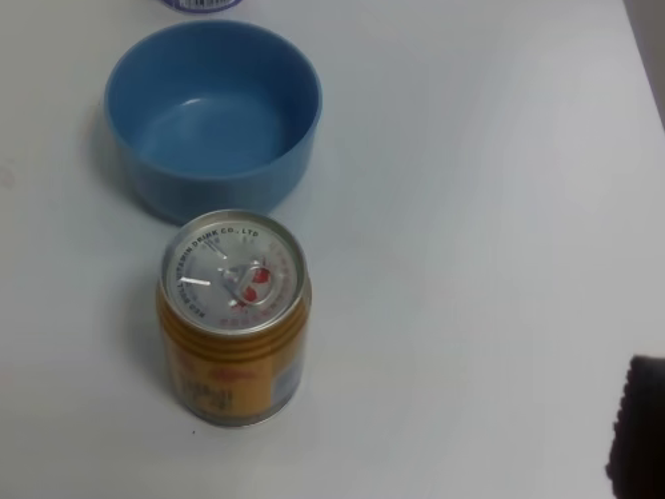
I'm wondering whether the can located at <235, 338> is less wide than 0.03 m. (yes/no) no
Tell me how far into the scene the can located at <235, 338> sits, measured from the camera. 0.309 m
